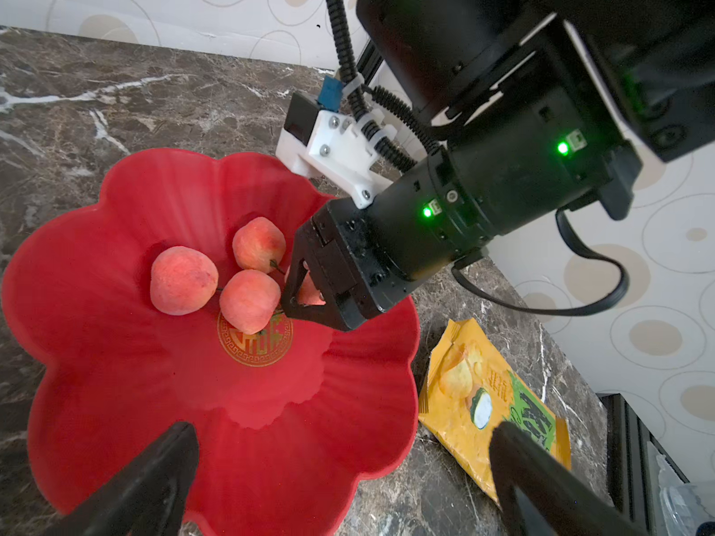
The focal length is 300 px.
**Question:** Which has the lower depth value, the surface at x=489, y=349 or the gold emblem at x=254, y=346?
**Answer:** For the surface at x=489, y=349 versus the gold emblem at x=254, y=346, closer to the camera is the gold emblem at x=254, y=346.

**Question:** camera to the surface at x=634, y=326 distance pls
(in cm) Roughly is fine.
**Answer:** The distance from the camera to the surface at x=634, y=326 is 51 centimetres.

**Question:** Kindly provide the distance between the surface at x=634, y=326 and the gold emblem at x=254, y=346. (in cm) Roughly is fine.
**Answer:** Taking depth into account, the surface at x=634, y=326 and the gold emblem at x=254, y=346 are 60 centimetres apart.

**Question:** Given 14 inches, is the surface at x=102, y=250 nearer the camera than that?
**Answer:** yep

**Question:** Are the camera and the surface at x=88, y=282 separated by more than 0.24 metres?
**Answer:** nope

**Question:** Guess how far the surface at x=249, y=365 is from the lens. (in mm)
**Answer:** The surface at x=249, y=365 has a depth from the camera of 217 millimetres.

